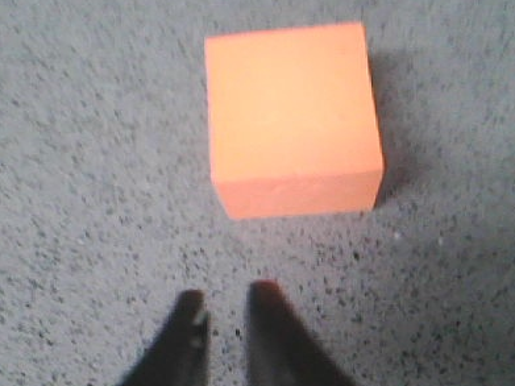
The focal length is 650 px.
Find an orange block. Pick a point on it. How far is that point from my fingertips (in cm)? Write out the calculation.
Where the fingertips would meet: at (241, 336), depth ≈ 11.7 cm
Orange block: at (295, 141), depth ≈ 23.1 cm
Ahead = object depth − fingertip depth = 23.1 − 11.7 = 11.4 cm
Right of the fingertips ≈ 2.2 cm
Down from the fingertips ≈ -3.8 cm
Total distance = √(ahead² + right² + down²) = √(11.4² + 2.2² + (-3.8)²) = 12.2 cm
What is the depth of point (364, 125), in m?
0.230
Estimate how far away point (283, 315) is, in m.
0.099
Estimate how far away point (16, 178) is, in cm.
30.4
